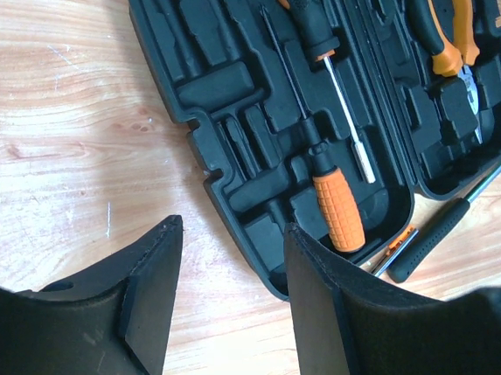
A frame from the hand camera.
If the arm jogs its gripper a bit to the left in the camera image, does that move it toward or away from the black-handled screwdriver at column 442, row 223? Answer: Away from.
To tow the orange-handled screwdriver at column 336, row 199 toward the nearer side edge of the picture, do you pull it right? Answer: Yes.
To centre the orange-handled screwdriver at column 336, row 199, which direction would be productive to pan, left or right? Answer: Right.
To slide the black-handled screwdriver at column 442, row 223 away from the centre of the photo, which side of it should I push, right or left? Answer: Left.
